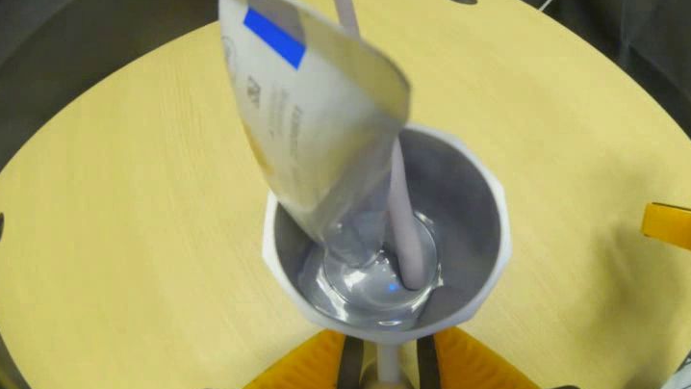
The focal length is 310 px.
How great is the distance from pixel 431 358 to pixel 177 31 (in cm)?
60.8

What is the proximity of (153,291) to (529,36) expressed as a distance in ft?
1.981

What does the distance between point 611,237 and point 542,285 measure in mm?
102

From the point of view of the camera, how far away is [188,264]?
223 millimetres

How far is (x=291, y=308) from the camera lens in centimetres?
20.0

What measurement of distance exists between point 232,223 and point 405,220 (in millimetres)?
173

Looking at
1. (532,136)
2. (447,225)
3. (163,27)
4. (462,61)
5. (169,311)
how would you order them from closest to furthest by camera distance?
(447,225), (169,311), (532,136), (462,61), (163,27)

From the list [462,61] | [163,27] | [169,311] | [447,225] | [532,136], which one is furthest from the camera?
[163,27]

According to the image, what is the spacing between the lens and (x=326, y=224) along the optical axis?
84 millimetres

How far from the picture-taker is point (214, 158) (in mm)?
273

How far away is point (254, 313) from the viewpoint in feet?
0.655

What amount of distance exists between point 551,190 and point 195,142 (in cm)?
34.9

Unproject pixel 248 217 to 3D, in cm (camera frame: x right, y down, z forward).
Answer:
(-7.9, 2.1, 23.9)

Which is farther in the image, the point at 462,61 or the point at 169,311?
the point at 462,61

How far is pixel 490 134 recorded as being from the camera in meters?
0.262

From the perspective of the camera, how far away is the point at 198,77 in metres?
0.339

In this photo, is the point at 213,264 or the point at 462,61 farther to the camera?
the point at 462,61

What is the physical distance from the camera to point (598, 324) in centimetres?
16.3

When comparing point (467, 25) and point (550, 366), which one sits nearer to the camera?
point (550, 366)

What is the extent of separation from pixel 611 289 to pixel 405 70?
33.2 centimetres

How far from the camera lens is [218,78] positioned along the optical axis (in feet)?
1.091

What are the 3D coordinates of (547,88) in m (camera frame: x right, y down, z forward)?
(0.243, -0.151, 0.294)

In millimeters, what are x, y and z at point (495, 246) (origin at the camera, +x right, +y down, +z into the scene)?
(47, 19, 88)
